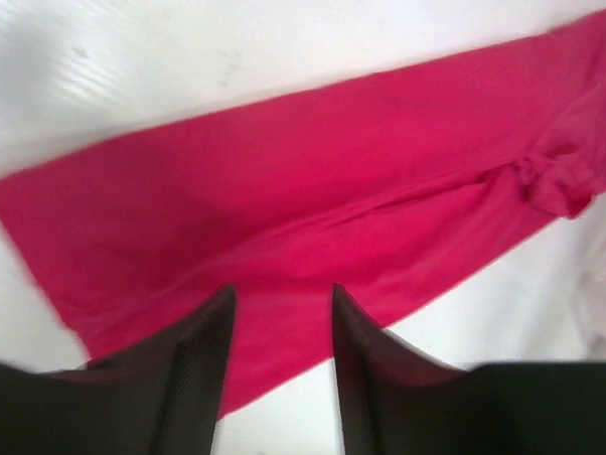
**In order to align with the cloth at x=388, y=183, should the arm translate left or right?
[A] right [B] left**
A

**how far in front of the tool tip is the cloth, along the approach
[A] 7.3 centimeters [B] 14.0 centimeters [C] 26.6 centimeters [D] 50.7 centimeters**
B

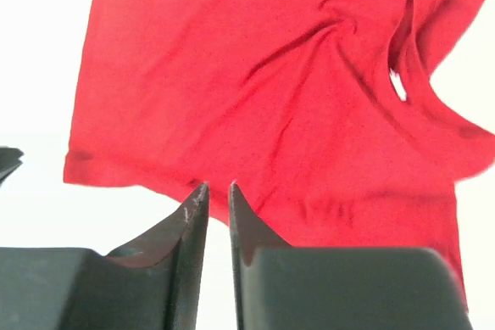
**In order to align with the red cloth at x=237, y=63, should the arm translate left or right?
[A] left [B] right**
B

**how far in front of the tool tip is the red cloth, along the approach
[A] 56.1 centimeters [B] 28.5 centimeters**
B

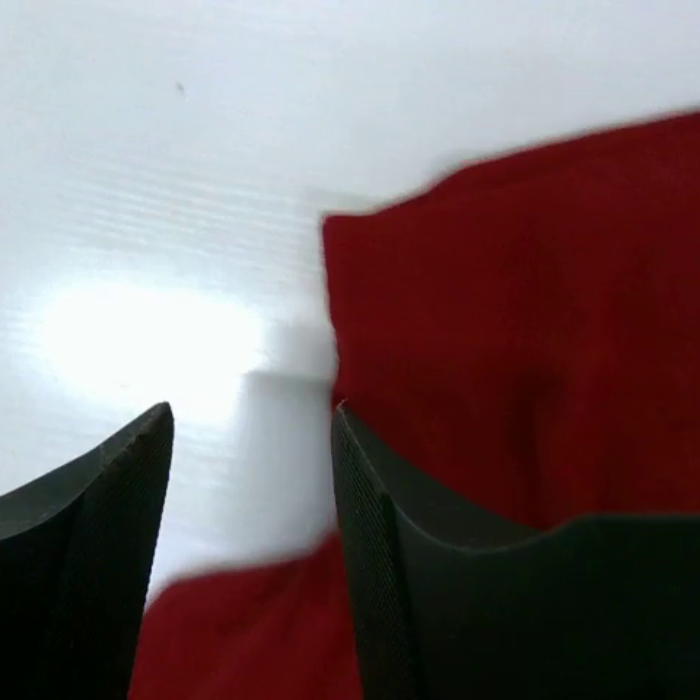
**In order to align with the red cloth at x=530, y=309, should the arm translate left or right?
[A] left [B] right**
B

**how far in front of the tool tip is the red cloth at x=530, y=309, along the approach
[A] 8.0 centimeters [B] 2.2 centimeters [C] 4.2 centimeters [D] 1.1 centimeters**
C

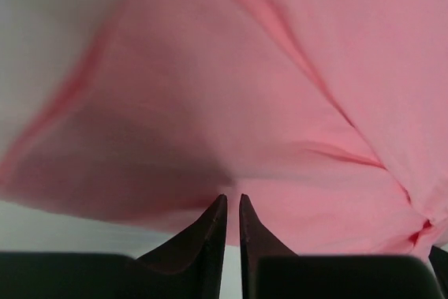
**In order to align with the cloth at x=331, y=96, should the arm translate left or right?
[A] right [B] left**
A

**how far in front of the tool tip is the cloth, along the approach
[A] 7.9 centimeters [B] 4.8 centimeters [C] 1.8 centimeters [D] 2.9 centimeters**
B

